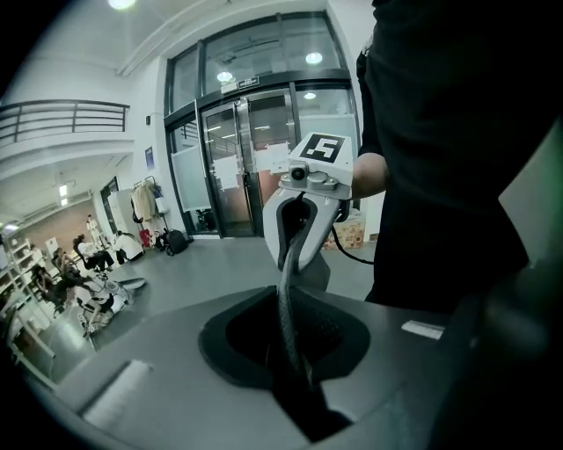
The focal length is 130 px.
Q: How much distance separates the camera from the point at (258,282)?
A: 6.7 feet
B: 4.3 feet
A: B
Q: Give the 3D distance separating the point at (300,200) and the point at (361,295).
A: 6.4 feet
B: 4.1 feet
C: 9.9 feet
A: B
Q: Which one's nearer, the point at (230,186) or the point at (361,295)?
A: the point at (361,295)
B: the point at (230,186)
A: A
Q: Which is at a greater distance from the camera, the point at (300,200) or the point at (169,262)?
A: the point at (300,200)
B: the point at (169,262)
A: B
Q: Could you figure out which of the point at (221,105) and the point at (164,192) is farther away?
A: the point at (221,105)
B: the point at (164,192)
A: B
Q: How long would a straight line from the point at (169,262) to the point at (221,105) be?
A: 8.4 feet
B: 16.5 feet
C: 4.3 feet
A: A
